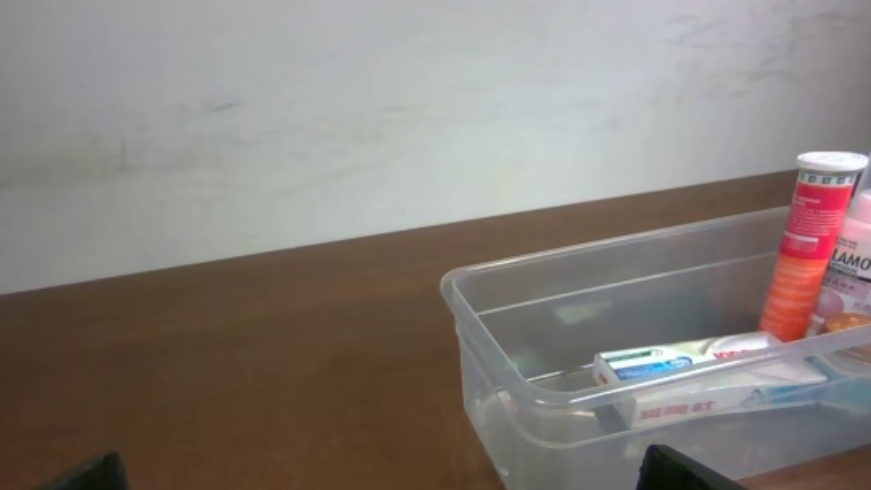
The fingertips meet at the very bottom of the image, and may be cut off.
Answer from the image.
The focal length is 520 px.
Tell me if the white bottle @ (863, 271) is further right than the fingers. Yes.
do i go right to grab the white cap @ (817, 160)? Yes.
I'd like to know the vertical offset, gripper frame, from my fingers' line to the white cap @ (817, 160). Give it in centimetres. 0.3 up
What advance is still needed to bring the fingertips level with the white bottle @ (863, 271)? Give it in centimetres. Just the number. 23.9
